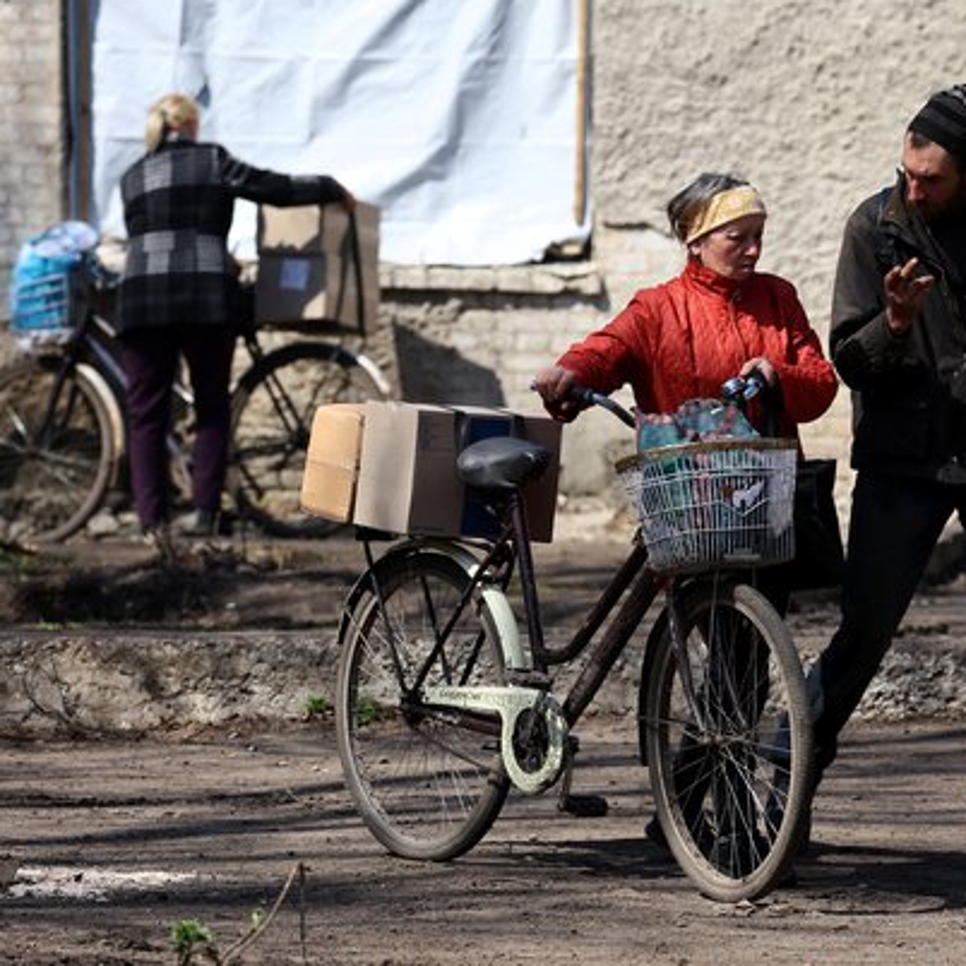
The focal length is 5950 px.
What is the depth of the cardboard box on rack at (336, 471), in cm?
1369.5
